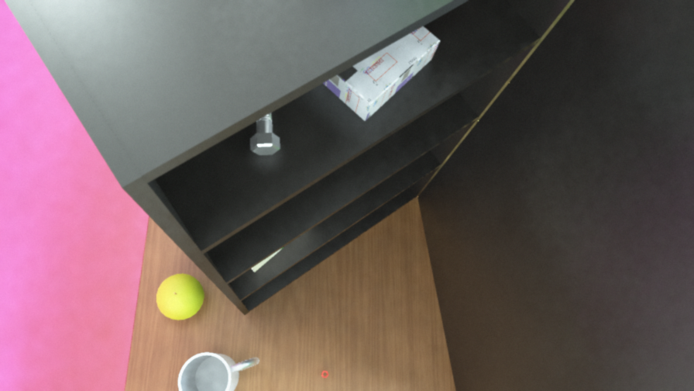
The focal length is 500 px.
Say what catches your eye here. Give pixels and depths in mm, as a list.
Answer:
- bolt [265, 137]: 361 mm
- mug [211, 372]: 748 mm

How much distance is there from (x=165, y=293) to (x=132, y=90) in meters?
0.56

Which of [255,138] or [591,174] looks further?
[591,174]

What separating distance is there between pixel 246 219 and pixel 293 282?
1.524 ft

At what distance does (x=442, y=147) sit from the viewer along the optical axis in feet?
2.28

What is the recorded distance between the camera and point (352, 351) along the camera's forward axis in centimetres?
78.4

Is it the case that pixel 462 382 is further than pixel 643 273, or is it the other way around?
pixel 462 382

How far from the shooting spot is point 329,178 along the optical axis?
53.8 cm

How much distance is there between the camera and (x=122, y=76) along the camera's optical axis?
0.720 feet

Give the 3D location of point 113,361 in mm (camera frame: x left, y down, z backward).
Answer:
(617, 437, -1315)

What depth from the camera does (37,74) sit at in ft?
2.86

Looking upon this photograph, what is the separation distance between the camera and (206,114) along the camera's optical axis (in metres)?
0.22

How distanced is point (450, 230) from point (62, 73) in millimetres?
591

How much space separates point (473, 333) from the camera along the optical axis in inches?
26.84

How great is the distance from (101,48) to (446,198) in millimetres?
574

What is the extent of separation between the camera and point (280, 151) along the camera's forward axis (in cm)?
37.9

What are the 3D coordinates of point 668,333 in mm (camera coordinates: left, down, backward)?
(-217, 93, -335)

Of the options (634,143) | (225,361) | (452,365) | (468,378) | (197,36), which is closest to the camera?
(197,36)
